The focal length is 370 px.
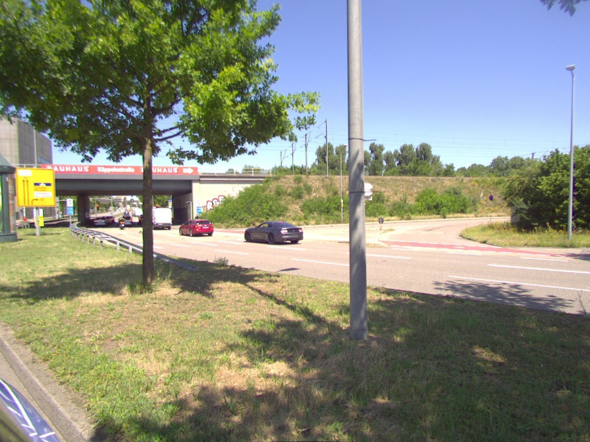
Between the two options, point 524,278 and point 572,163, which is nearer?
point 524,278

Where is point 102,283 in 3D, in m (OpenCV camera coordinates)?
(-4.30, 1.35, 8.40)

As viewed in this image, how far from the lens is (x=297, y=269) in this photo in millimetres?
11199

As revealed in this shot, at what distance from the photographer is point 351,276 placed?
9.61 m

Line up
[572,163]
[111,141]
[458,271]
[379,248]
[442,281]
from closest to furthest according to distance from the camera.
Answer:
[111,141] → [442,281] → [458,271] → [379,248] → [572,163]

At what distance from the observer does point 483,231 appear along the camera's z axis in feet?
96.4

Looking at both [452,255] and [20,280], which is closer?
[20,280]

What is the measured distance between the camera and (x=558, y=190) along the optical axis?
2268 centimetres

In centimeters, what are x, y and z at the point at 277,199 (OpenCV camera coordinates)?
(-208, -261, 4540)

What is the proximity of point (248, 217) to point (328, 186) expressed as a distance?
517 inches

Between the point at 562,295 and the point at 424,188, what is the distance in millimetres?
52517

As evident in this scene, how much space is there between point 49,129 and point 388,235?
25690mm

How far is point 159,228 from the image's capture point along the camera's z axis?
43823mm

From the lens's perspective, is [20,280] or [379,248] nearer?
[20,280]

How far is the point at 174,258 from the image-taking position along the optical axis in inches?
528

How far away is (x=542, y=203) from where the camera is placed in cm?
2303

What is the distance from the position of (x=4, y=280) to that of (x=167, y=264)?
3.92 metres

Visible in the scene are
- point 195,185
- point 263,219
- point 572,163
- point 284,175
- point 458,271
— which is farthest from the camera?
point 284,175

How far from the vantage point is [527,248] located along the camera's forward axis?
18412mm

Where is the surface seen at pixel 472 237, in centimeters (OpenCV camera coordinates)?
(1232, 115, 2507)

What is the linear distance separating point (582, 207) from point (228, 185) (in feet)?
133

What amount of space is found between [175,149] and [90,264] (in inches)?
297

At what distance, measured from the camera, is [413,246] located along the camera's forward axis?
20.4 m
